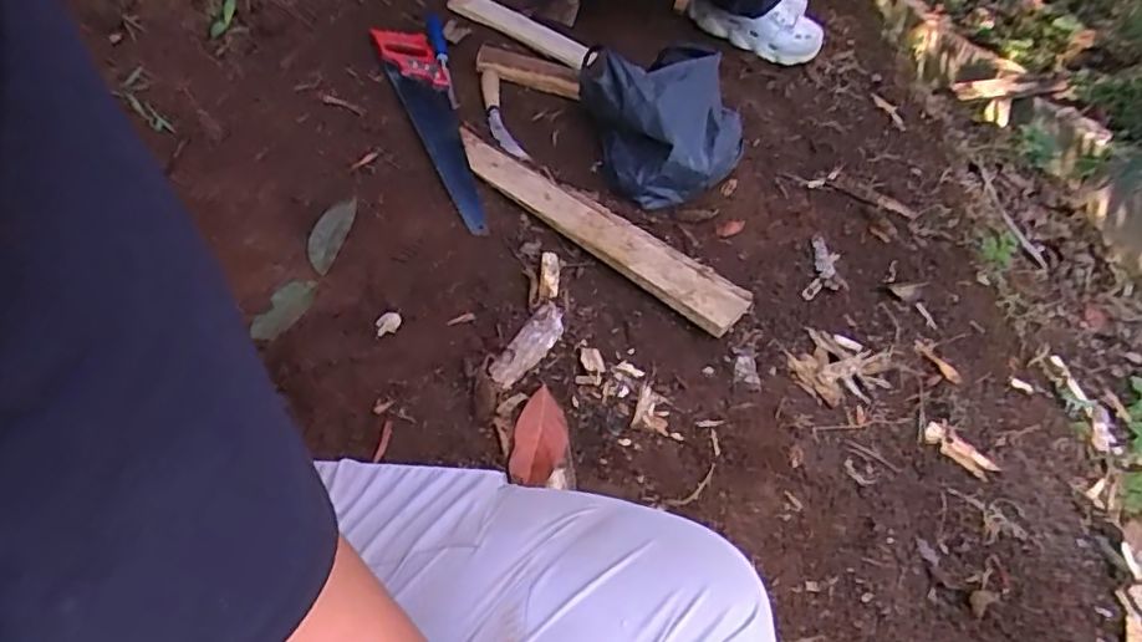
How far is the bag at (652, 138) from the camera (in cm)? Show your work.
Edges: (668, 47), (668, 208)
Real size ≈ 24.7 cm
Size in pixels = 208 - 47 = 161 px
Focal length ≈ 700 px
Depth = focal length × real size / size in pixels = 700 × 24.7 / 161 = 107.4 cm
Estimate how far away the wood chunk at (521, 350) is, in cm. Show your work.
Edges: (561, 309), (496, 384)
Real size ≈ 11.5 cm
Size in pixels = √((561 - 496)² + (384 - 309)²) = 99 px
Depth = focal length × real size / size in pixels = 700 × 11.5 / 99 = 81.3 cm
